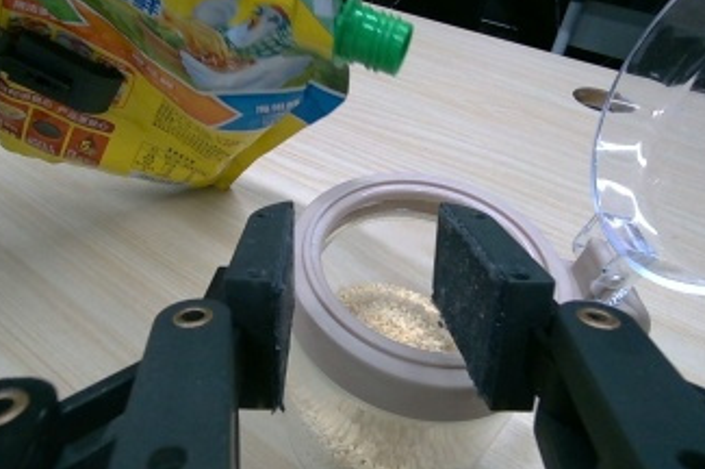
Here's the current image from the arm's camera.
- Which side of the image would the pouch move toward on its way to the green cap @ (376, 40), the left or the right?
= right
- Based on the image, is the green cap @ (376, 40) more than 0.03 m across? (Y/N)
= N
